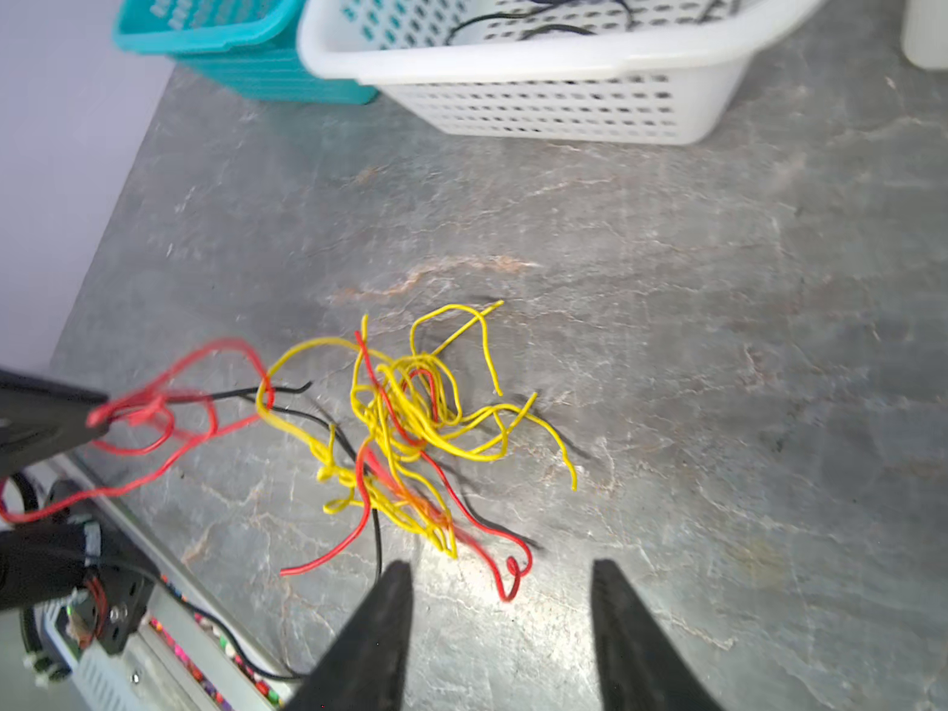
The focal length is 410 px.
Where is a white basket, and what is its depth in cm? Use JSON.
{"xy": [642, 84], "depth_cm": 18.4}
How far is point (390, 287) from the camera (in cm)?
31.2
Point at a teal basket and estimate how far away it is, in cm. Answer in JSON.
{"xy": [233, 39], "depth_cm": 27.3}
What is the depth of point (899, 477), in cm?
17.7
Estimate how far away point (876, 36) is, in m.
0.216
